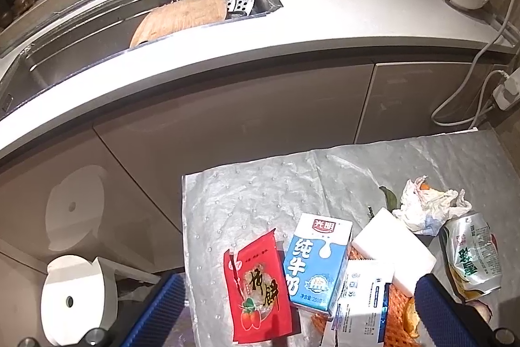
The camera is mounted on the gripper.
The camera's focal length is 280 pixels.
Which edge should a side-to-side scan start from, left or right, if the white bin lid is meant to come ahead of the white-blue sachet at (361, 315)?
left
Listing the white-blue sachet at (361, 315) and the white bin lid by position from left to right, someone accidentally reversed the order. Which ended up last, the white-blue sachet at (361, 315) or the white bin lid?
the white bin lid
